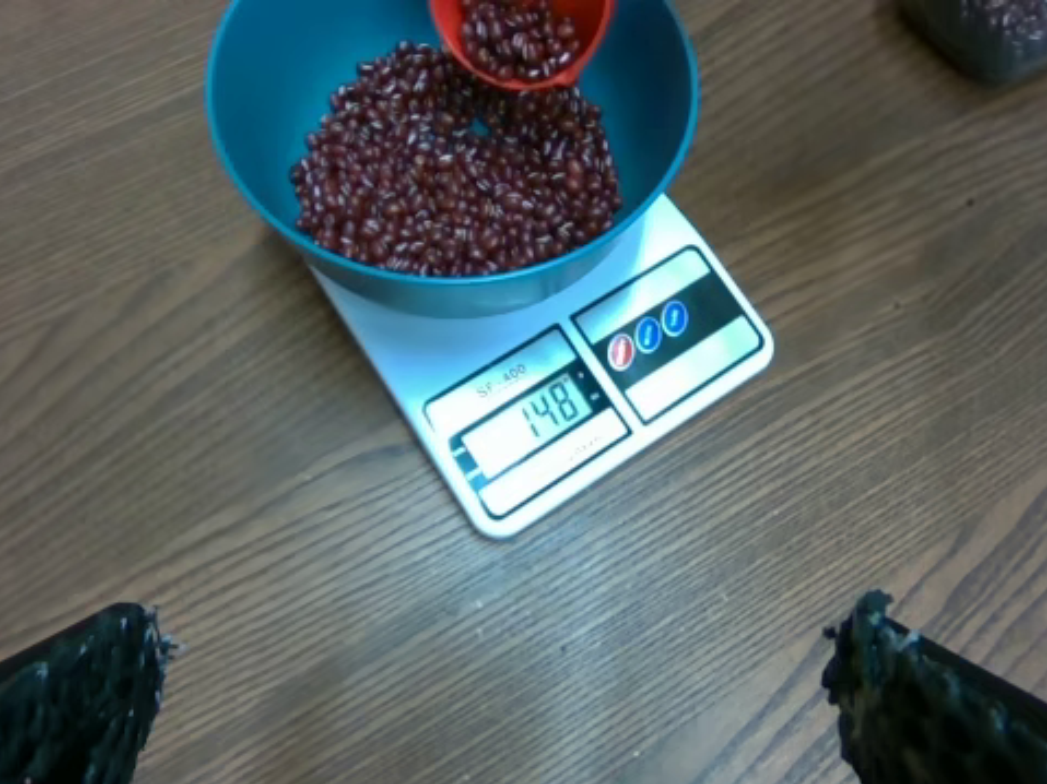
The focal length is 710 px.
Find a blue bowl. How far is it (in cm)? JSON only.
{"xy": [289, 44], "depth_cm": 27.1}
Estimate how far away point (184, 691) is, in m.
0.266
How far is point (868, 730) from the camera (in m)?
0.090
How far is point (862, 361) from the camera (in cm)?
32.1
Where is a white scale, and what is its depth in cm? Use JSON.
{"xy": [540, 389], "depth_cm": 29.1}
